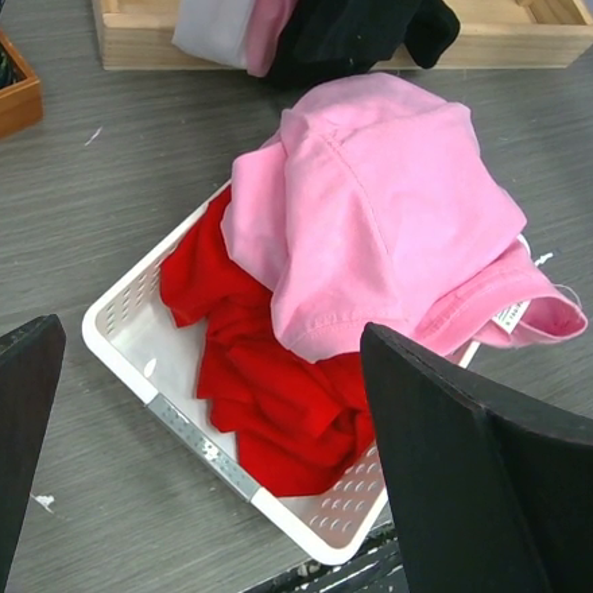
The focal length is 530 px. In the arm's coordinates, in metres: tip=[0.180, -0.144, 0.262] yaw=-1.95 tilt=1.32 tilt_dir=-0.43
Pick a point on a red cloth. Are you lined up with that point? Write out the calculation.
Red cloth: pixel (297, 414)
Spot straight below the gripper: (136, 442)
Gap right in the picture ≈ 0.099 m
Gap up in the picture ≈ 0.014 m
Picture right, in the arm's axes = (cos(yaw), sin(yaw)) = (cos(-1.95), sin(-1.95)) = (-0.370, -0.929)
Picture up, in the arm's axes = (-sin(yaw), cos(yaw)) = (0.929, -0.370)
Move = gap right * picture right + gap up * picture up = 0.099 * (-0.370, -0.929) + 0.014 * (0.929, -0.370) = (-0.024, -0.097) m
Goal = tip + move = (0.180, -0.144) + (-0.024, -0.097) = (0.156, -0.241) m
Distance to move = sqrt((-0.024)^2 + (-0.097)^2) = 0.100 m
Lined up (within 0.02 m)? 0.100 >= 0.02, so no
